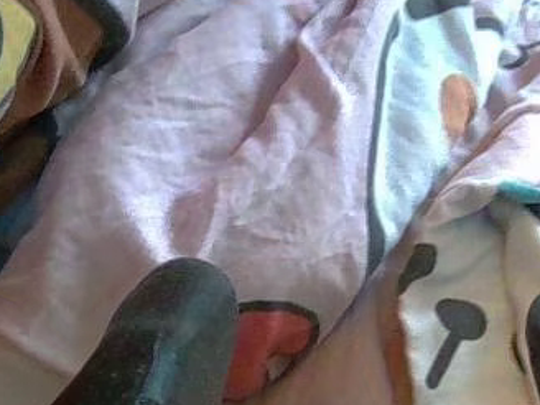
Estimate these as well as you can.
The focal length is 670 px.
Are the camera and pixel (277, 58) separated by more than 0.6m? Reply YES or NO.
NO.

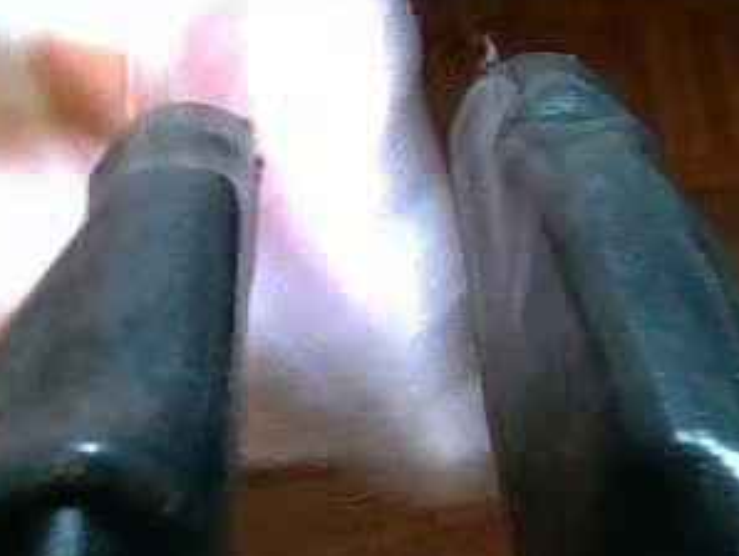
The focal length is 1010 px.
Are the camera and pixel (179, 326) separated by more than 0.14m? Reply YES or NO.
NO.

